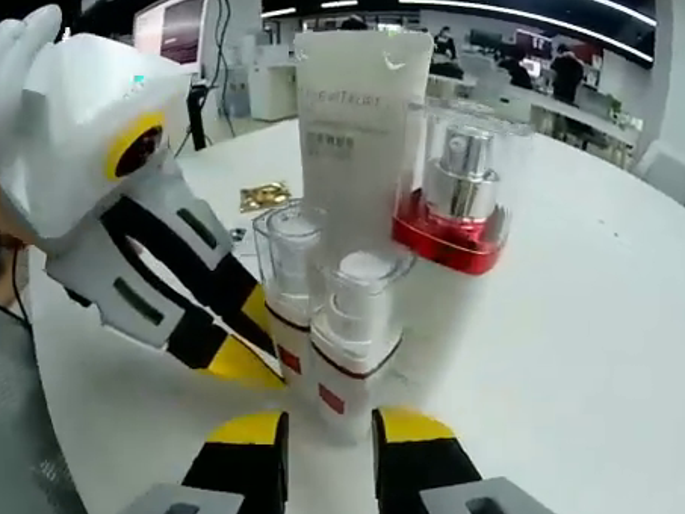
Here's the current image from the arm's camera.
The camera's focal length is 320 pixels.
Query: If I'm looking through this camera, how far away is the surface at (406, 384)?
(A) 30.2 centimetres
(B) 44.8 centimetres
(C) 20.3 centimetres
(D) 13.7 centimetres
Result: (D)
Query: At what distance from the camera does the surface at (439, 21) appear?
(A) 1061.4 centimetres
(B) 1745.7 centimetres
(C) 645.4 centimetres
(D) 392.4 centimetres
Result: (D)
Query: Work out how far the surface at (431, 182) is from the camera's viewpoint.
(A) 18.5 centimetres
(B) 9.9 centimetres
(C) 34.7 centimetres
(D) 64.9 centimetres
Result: (B)
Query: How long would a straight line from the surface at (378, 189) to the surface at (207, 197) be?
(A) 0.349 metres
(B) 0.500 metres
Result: (A)
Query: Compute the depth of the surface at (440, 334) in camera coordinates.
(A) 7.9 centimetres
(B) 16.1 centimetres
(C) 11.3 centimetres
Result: (C)
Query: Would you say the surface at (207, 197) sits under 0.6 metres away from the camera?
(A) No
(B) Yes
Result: (B)
